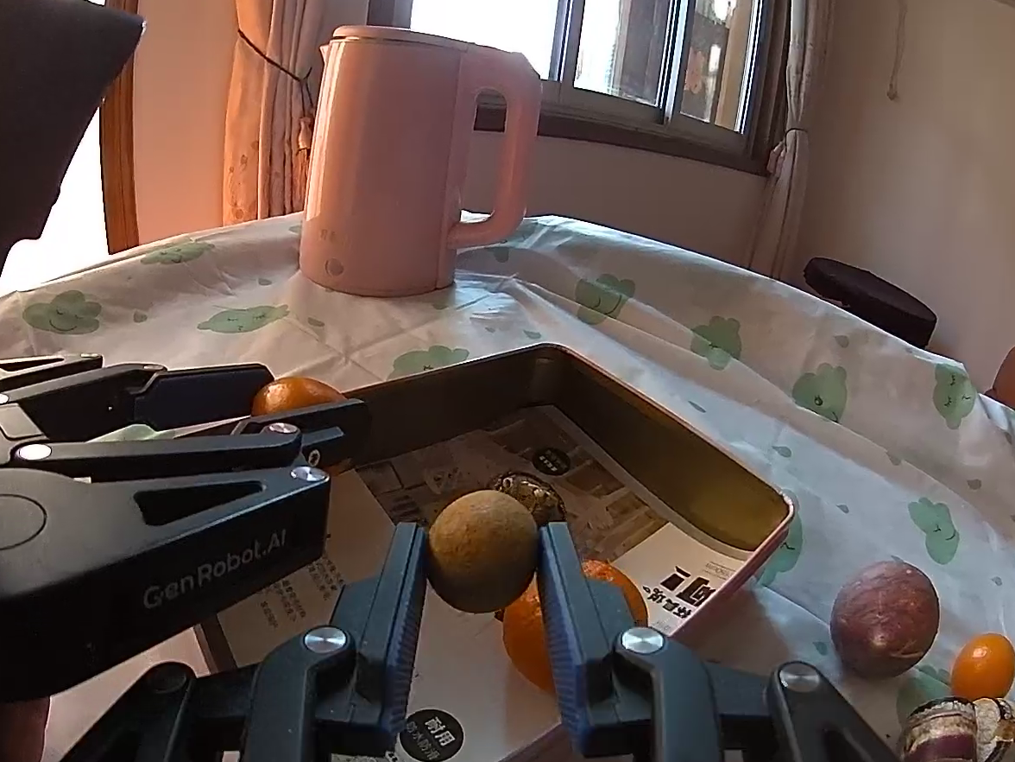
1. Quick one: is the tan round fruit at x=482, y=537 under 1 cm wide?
No.
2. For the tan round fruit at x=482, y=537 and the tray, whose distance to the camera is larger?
tray
